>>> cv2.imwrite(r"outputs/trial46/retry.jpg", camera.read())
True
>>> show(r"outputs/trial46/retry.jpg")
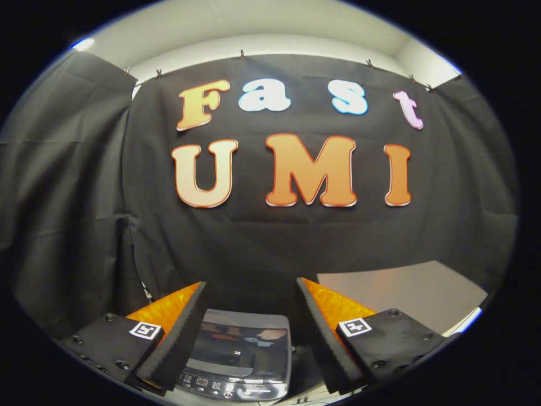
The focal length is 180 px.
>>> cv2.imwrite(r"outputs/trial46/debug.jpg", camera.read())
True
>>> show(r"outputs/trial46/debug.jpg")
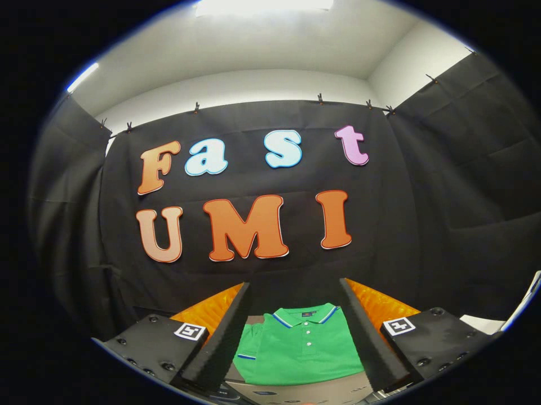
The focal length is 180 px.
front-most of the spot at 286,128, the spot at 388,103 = the spot at 286,128
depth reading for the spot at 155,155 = 37.0 inches
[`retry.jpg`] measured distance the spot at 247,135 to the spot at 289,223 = 18.3 inches
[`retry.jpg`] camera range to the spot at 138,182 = 28.9 inches
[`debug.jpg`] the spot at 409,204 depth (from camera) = 33.9 inches
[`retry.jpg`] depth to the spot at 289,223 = 28.9 inches
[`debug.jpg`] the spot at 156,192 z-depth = 35.4 inches
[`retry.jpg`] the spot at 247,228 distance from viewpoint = 29.6 inches
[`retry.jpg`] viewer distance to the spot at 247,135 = 28.7 inches
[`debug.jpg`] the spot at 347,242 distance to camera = 33.1 inches
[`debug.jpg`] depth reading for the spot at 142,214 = 34.4 inches
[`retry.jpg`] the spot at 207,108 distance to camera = 29.0 inches
